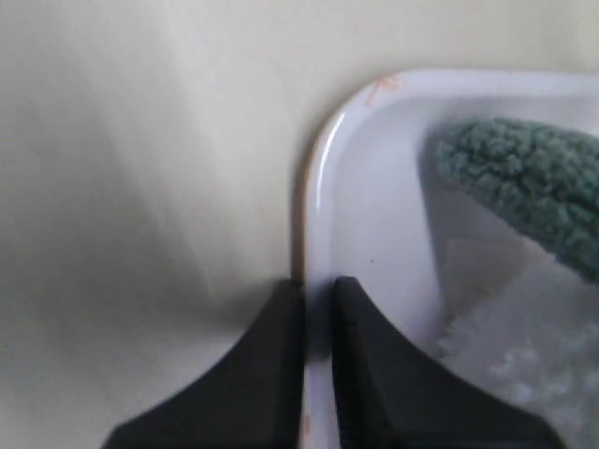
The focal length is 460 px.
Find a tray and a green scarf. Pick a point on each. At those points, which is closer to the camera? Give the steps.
Tray: at (374, 187), depth ≈ 12.5 cm
Green scarf: at (538, 192), depth ≈ 10.3 cm
Compare the depths: 10.3 < 12.5
Closer: green scarf
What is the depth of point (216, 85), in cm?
11.0
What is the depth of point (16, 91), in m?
0.095
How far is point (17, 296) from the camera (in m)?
0.102
